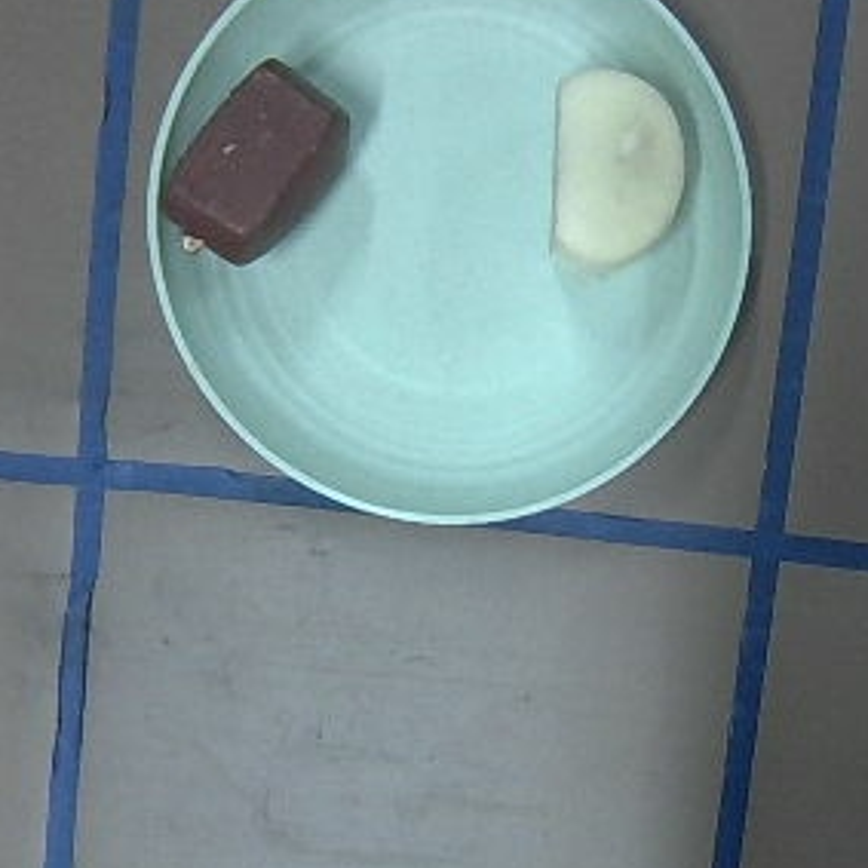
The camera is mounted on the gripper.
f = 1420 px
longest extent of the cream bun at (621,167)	6.2 cm
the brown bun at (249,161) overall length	6.3 cm
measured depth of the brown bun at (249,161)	45.1 cm
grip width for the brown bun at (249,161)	3.9 cm
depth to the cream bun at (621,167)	45.5 cm
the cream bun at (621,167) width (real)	4.3 cm
